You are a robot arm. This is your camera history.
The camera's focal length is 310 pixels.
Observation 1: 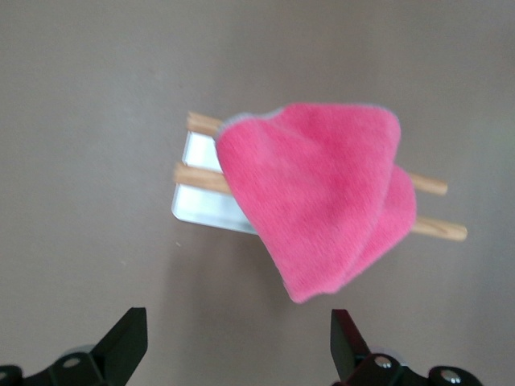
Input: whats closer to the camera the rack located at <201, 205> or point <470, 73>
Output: the rack located at <201, 205>
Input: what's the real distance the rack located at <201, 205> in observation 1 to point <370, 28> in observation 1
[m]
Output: 0.299 metres
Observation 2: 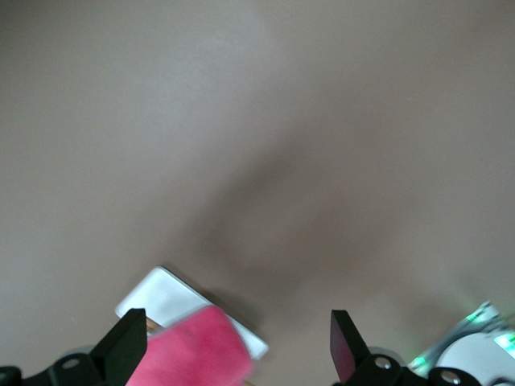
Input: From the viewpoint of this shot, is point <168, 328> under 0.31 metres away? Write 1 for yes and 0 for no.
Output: 0
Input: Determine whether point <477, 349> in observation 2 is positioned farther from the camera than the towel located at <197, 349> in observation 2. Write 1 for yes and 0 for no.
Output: 1
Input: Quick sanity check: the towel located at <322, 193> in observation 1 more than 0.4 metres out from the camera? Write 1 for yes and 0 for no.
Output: 0
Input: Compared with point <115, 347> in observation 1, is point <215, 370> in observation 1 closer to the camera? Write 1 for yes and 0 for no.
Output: 0
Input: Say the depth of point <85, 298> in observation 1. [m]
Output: 0.300 metres
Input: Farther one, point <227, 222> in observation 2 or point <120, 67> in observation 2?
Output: point <227, 222> in observation 2
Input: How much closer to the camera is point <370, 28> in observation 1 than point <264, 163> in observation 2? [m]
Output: 0.080 metres
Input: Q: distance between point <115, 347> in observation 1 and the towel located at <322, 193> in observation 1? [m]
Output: 0.133 metres
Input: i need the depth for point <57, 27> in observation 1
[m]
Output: 0.300 metres
